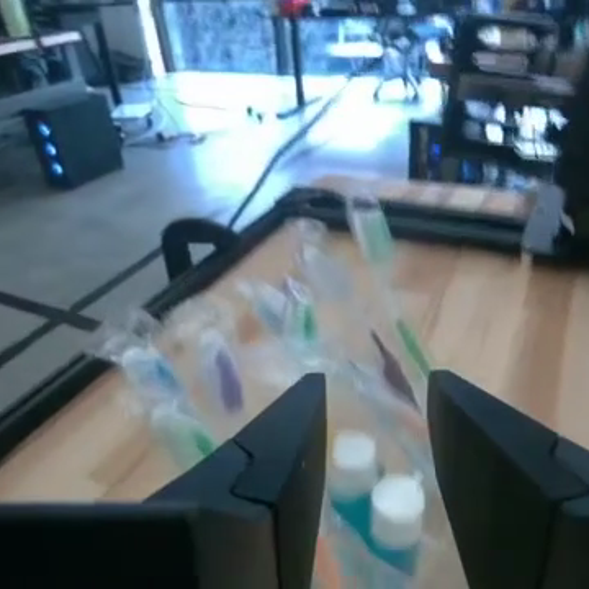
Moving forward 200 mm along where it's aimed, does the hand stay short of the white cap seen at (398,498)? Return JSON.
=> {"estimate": false}
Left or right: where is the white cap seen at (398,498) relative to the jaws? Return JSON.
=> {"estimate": "right"}
